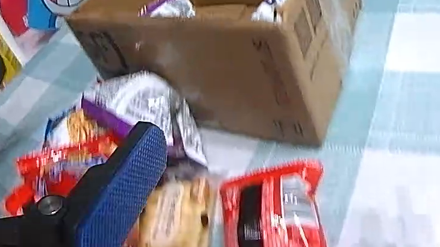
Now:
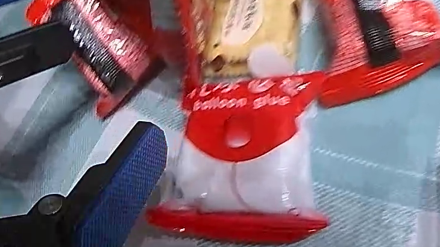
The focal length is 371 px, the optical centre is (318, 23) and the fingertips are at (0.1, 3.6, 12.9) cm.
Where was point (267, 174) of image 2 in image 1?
out of view
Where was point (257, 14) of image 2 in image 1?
[175, 222]
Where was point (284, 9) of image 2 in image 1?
[195, 219]
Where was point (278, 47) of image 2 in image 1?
out of view
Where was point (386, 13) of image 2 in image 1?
[263, 240]
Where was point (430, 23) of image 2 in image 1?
[305, 245]
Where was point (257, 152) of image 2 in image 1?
out of view
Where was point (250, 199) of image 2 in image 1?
out of view
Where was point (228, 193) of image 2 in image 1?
out of view
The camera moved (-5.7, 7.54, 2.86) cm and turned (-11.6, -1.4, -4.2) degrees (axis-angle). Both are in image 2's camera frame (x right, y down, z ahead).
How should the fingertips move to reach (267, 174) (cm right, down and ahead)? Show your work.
Match in image 1: out of view, so can't triangulate
Depth ~ 11.8 cm
Right of the camera ~ -1.7 cm
Down from the camera ~ 5.1 cm
From the fingertips = (right, down, depth) - fingertips = (-1.7, 5.1, 11.8) - (0.1, 3.6, 12.9) = (-1.8, 1.5, -1.1) cm
Between the fingers? maybe
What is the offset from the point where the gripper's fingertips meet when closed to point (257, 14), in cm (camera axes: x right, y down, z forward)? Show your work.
Match in image 1: (175, 222)
Lens distortion: too large to triangulate
Depth ~ 17.4 cm
Right of the camera = (x - centre x) * depth / focal length = (257 - 318) * 17.4 / 371 = -2.9 cm
Down from the camera = (y - centre y) * depth / focal length = (14 - 23) * 17.4 / 371 = -0.4 cm
From the fingertips = (right, down, depth) - fingertips = (-2.9, -0.4, 17.4) - (0.1, 3.6, 12.9) = (-3.0, -4.0, 4.5) cm
Between the fingers? no
